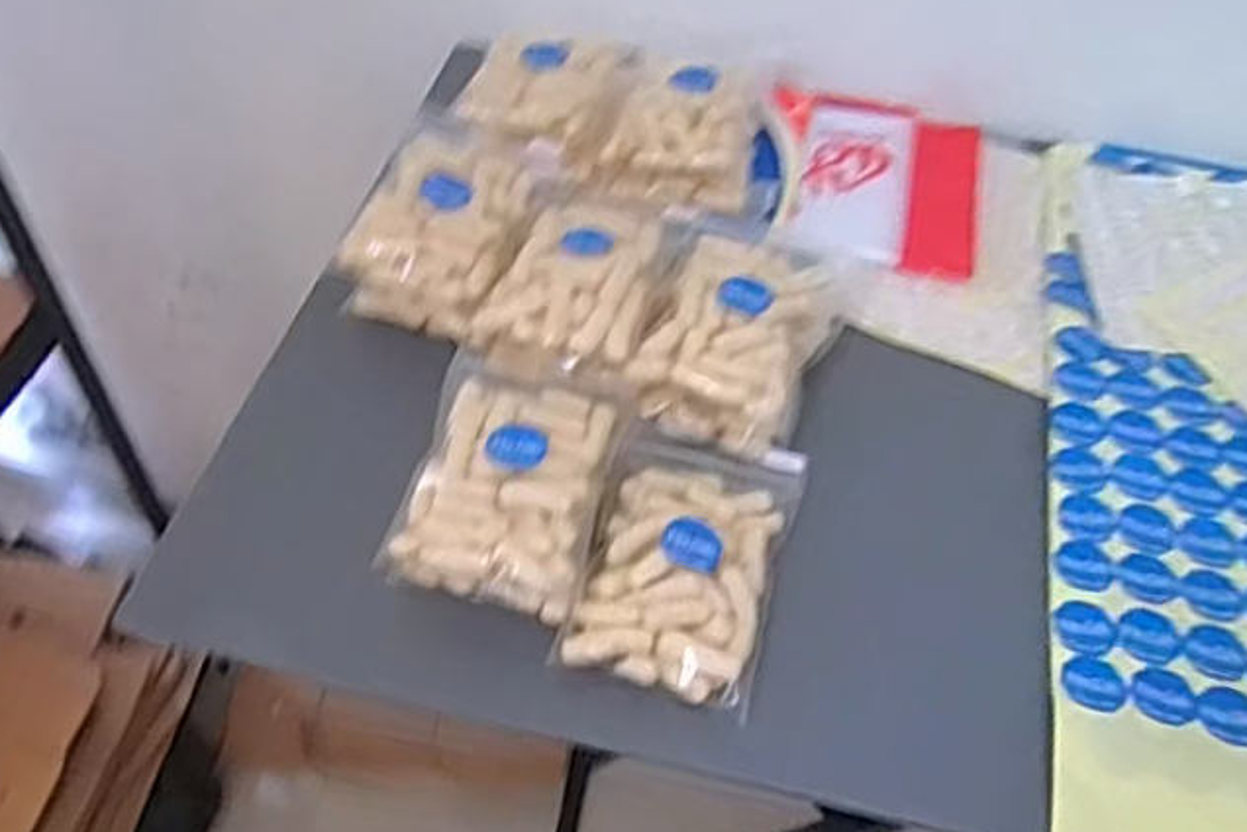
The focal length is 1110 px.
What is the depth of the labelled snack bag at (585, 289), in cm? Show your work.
Edges: (607, 200), (540, 368)
True size: about 10.2 cm
Apparent size = sqrt((607 - 540)^2 + (368 - 200)^2) = 181 px
Distance from the camera = focal length * true size / apparent size = 1110 * 10.2 / 181 = 62.6 cm
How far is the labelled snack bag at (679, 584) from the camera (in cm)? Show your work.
Edges: (711, 450), (646, 688)
True size: about 11.7 cm
Apparent size = sqrt((711 - 646)^2 + (688 - 450)^2) = 247 px
Distance from the camera = focal length * true size / apparent size = 1110 * 11.7 / 247 = 52.6 cm
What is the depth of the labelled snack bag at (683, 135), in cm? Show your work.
Edges: (585, 163), (751, 189)
True size: about 10.6 cm
Apparent size = sqrt((751 - 585)^2 + (189 - 163)^2) = 168 px
Distance from the camera = focal length * true size / apparent size = 1110 * 10.6 / 168 = 70.0 cm
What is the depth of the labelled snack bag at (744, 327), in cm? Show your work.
Edges: (780, 245), (695, 441)
True size: about 11.7 cm
Apparent size = sqrt((780 - 695)^2 + (441 - 245)^2) = 214 px
Distance from the camera = focal length * true size / apparent size = 1110 * 11.7 / 214 = 60.7 cm
